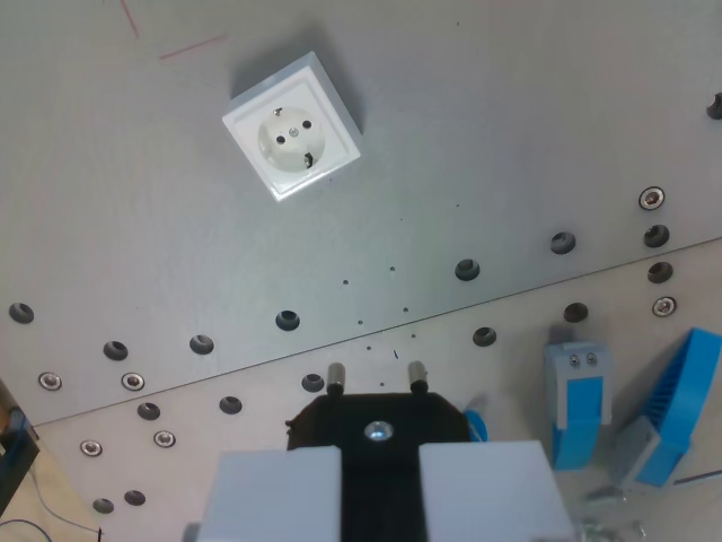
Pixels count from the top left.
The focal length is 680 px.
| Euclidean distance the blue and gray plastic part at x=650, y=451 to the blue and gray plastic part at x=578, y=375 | 0.098 metres |
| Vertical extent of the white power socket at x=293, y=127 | 0.052 metres |
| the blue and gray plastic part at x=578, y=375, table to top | 0.043 metres |
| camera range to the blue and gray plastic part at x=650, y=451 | 0.533 metres |
